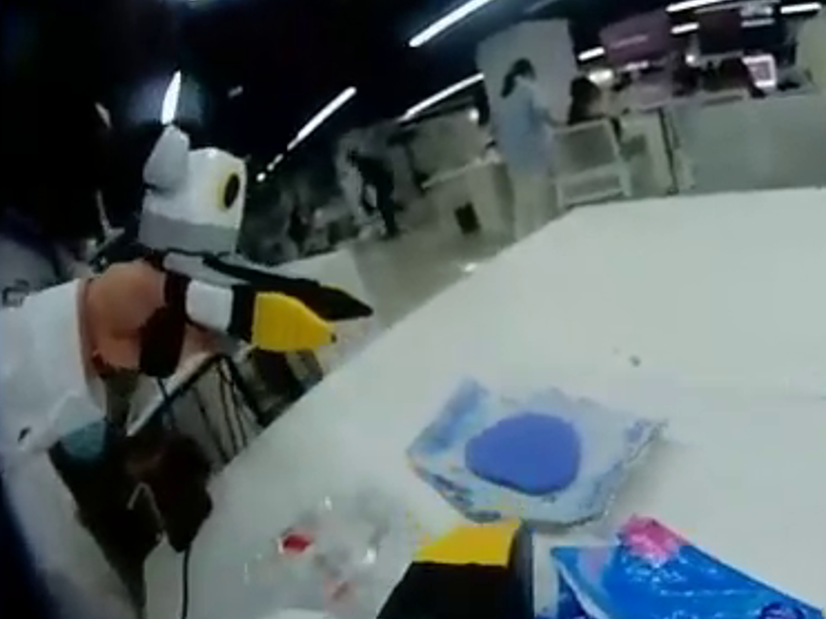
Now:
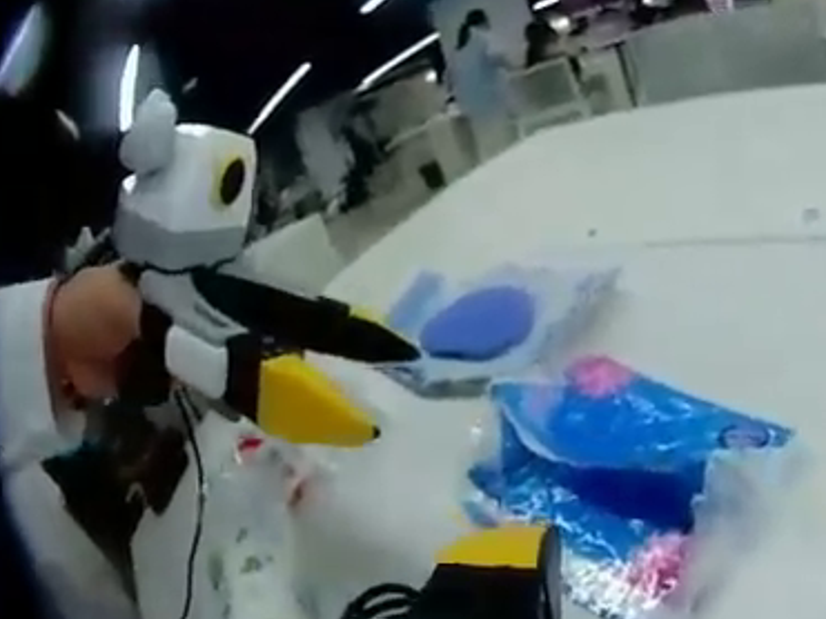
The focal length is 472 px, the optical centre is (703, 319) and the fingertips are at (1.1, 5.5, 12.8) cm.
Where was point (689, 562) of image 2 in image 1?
out of view
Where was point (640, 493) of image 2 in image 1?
out of view
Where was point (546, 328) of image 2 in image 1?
[595, 477]
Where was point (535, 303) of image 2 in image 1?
[582, 444]
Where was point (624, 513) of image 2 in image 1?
out of view
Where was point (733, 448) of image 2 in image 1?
out of view
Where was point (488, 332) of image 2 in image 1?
[535, 466]
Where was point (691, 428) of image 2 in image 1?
[734, 605]
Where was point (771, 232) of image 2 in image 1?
[813, 383]
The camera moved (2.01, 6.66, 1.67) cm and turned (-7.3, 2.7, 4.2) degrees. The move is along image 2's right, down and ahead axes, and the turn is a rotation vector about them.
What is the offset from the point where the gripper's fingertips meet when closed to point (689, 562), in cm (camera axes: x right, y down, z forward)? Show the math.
Same point in image 1: out of view, so can't triangulate
Depth ~ 16.1 cm
Right of the camera ~ -0.5 cm
Down from the camera ~ 9.2 cm
Offset = (right, down, depth) - fingertips = (-0.5, 9.2, 16.1) - (1.1, 5.5, 12.8) = (-1.6, 3.7, 3.3) cm
Between the fingers? no
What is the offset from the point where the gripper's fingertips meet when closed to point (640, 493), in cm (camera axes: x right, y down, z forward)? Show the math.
Same point in image 1: out of view, so can't triangulate
Depth ~ 16.8 cm
Right of the camera ~ -2.4 cm
Down from the camera ~ 6.6 cm
Offset = (right, down, depth) - fingertips = (-2.4, 6.6, 16.8) - (1.1, 5.5, 12.8) = (-3.5, 1.1, 4.0) cm
Between the fingers? no
